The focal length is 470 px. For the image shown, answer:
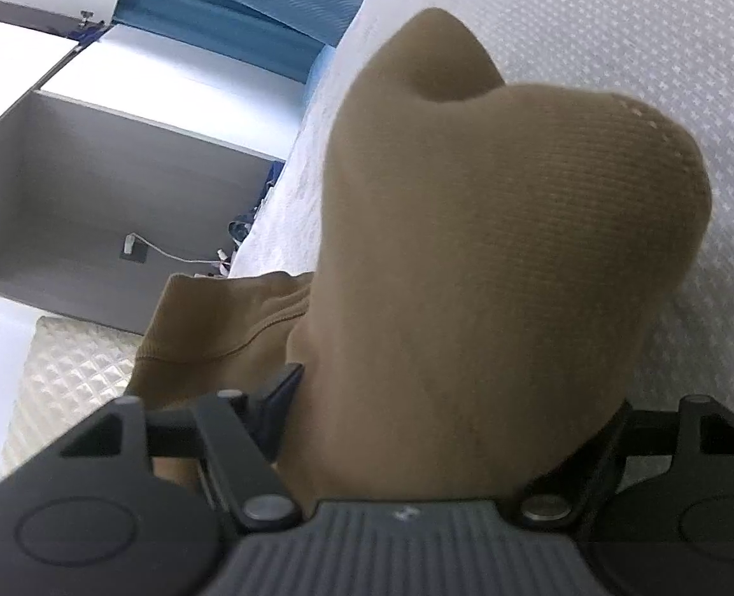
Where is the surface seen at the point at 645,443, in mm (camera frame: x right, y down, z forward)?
(54, 30, 79)

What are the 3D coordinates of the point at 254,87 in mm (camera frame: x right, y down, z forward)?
(-470, -838, 1749)

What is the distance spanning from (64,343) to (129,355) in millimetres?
200

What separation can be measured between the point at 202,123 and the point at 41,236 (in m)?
0.678

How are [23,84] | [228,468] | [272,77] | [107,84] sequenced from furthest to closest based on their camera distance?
[272,77], [107,84], [23,84], [228,468]

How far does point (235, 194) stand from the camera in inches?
57.82

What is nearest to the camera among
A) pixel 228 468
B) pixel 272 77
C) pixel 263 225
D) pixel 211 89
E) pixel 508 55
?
pixel 228 468

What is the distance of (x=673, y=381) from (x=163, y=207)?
1581 millimetres

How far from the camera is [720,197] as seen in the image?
4.25 inches

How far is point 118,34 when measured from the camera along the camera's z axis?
5.177 ft

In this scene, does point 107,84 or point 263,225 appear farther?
point 107,84

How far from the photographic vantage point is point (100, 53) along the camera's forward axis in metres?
1.399

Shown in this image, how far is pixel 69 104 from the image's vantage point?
1130 mm

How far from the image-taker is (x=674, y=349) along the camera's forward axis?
0.117 metres

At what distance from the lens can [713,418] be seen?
7.0 centimetres

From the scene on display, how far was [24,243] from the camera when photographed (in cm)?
125.7

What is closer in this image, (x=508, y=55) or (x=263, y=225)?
(x=508, y=55)

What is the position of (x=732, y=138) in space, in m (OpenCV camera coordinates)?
(0.109, -0.046, 0.105)

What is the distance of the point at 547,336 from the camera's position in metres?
0.069

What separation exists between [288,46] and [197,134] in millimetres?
880

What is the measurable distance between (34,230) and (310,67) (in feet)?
4.489

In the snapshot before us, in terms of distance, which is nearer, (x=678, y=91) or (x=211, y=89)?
(x=678, y=91)

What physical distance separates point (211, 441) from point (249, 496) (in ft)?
0.059
